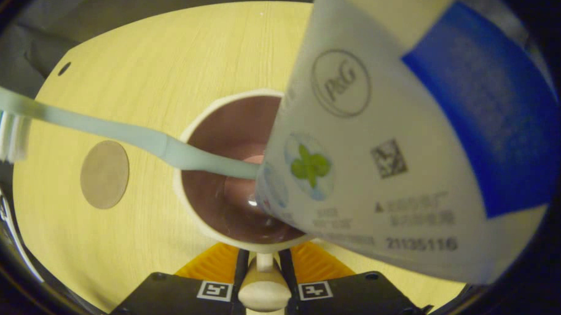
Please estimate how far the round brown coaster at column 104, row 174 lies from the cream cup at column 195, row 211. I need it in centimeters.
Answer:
Around 20 centimeters.
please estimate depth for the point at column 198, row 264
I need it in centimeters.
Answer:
Around 8 centimeters.
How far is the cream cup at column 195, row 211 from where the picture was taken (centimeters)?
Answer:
Around 8 centimeters.
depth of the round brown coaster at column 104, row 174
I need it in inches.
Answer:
Around 7 inches.
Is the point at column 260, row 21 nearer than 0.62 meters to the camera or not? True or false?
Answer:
True.
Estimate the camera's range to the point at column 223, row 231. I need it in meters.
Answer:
Around 0.08 meters.
